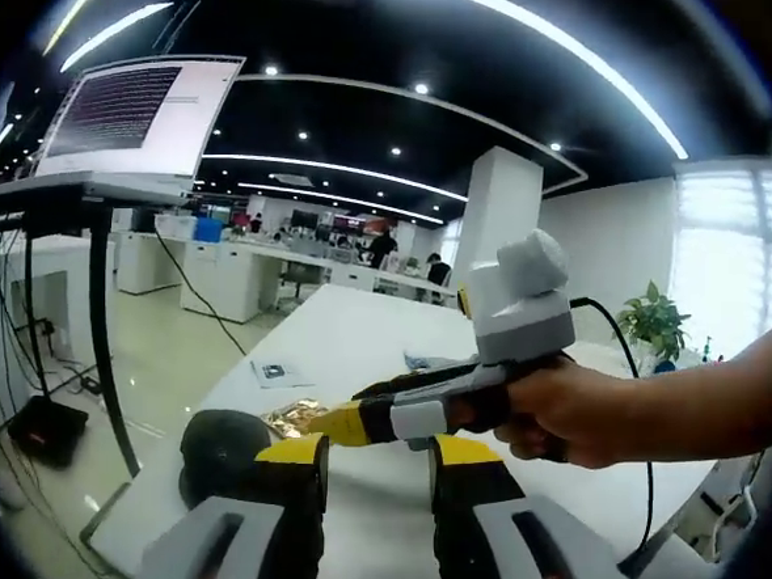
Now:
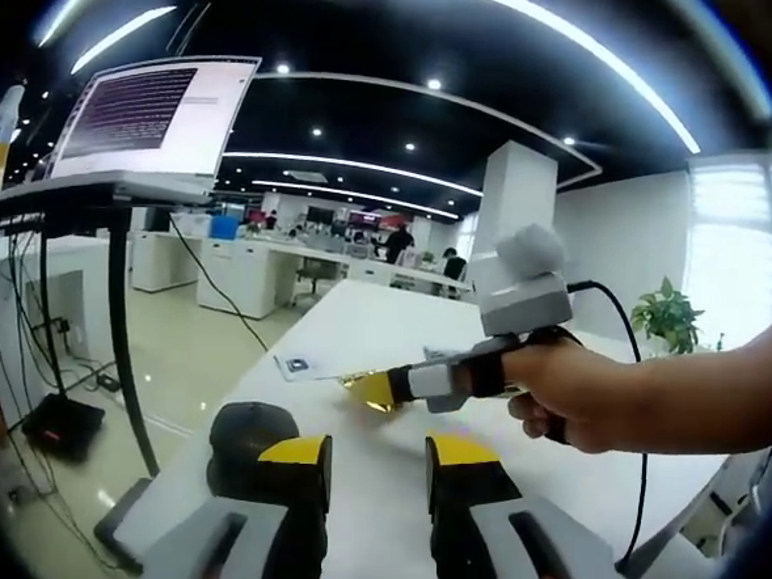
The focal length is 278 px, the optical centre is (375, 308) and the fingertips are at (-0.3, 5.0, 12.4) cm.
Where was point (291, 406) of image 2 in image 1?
[265, 414]
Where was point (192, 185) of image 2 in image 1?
[168, 186]
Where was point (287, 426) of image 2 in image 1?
[259, 435]
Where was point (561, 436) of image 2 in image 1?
[559, 456]
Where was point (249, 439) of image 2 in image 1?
[220, 448]
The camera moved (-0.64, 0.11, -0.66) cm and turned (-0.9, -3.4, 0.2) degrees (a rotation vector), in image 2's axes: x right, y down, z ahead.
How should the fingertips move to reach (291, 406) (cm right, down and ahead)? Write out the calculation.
In image 1: (265, 414)
Lens distortion: too large to triangulate
Depth: about 21.8 cm
Right of the camera: about -7.1 cm
Down from the camera: about 8.4 cm
From the fingertips = (right, down, depth) - fingertips = (-7.1, 8.4, 21.8) - (-0.3, 5.0, 12.4) = (-6.8, 3.4, 9.4) cm
If I closed now, would that point be between the fingertips? no
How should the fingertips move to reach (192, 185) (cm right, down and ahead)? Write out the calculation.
In image 1: (168, 186)
Lens distortion: too large to triangulate
Depth: about 21.5 cm
Right of the camera: about -18.5 cm
Down from the camera: about -12.4 cm
From the fingertips = (right, down, depth) - fingertips = (-18.5, -12.4, 21.5) - (-0.3, 5.0, 12.4) = (-18.2, -17.4, 9.1) cm
If I closed now, would that point be between the fingertips? no
